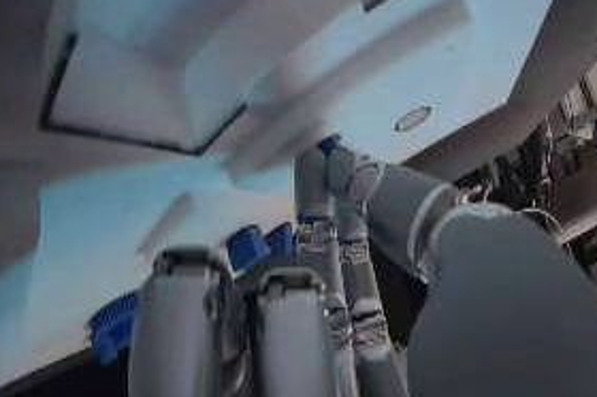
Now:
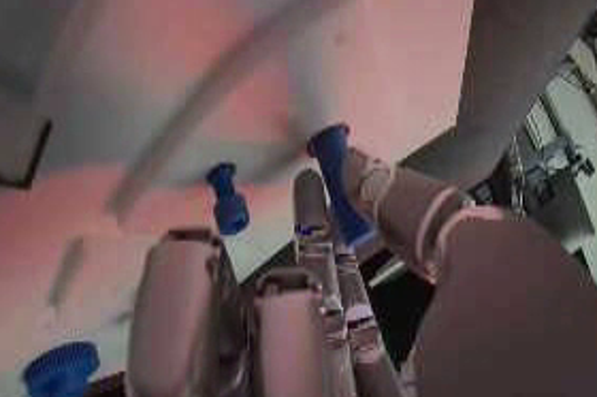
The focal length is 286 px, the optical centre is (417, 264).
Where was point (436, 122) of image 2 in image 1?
[489, 102]
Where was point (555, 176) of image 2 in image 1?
[583, 146]
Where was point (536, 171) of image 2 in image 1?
[565, 140]
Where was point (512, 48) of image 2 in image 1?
[566, 47]
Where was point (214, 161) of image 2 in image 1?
[331, 132]
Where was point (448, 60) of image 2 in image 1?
[516, 58]
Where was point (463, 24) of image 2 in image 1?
[534, 34]
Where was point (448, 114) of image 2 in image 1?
[502, 96]
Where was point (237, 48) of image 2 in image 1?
[377, 50]
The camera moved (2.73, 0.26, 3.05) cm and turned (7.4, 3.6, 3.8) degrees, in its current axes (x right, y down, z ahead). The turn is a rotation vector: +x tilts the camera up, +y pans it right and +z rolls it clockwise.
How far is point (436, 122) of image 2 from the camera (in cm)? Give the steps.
Match in image 1: (489, 102)
Lens distortion: too large to triangulate
Depth by eye ≈ 19.9 cm
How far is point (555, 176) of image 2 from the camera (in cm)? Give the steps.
Match in image 1: (583, 146)
Lens distortion: too large to triangulate
Depth by eye ≈ 143.9 cm
